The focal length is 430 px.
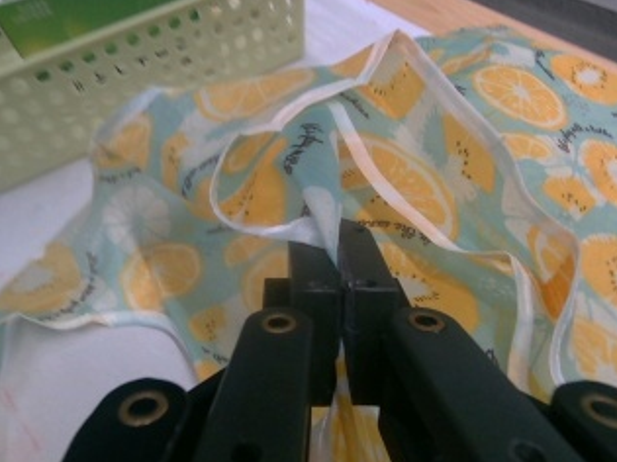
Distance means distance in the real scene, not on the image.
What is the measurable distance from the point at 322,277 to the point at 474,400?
3.9cm

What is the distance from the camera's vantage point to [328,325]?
8.2 centimetres

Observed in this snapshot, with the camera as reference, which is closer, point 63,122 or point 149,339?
point 149,339

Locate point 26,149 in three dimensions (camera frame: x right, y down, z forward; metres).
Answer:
(-0.193, -0.056, 0.280)

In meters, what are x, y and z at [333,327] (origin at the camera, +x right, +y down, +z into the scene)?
(0.005, 0.019, 0.082)

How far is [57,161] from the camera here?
0.300 meters

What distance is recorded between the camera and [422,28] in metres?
0.410

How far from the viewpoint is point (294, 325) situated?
0.232 ft

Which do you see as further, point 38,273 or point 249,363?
point 38,273

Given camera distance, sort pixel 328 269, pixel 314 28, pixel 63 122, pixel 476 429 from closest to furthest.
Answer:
pixel 476 429, pixel 328 269, pixel 63 122, pixel 314 28

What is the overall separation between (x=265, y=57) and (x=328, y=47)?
63 millimetres

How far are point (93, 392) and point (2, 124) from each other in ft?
0.587

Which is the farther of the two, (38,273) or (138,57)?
(138,57)

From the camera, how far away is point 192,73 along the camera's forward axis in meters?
0.315

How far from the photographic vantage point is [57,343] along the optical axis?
0.225 m

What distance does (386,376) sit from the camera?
7.7cm

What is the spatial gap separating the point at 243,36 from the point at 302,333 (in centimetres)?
30.3

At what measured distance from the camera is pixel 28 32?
0.277 m

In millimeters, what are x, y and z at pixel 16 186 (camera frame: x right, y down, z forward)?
(-212, -32, 296)

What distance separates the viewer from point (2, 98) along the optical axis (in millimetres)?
247

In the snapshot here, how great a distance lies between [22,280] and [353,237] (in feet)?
0.767

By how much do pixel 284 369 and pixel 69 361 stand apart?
0.681 feet

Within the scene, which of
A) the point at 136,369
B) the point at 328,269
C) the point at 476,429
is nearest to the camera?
the point at 476,429
